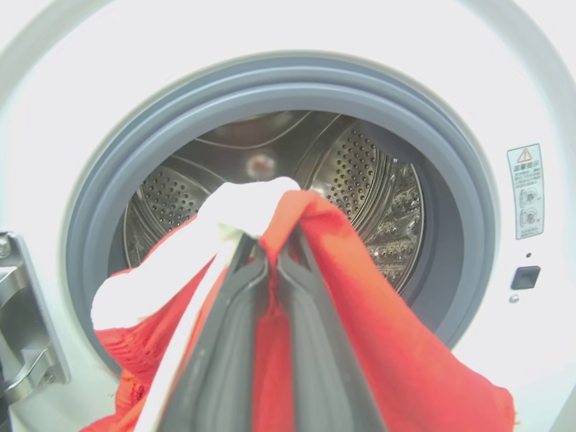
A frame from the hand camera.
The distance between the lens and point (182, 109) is 191 mm.
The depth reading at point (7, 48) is 153 mm.
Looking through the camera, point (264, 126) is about 577 mm away.
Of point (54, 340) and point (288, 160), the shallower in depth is point (54, 340).
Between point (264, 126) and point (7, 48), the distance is 443 mm.
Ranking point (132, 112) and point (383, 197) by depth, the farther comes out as point (383, 197).
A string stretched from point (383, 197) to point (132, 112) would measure 563 mm.
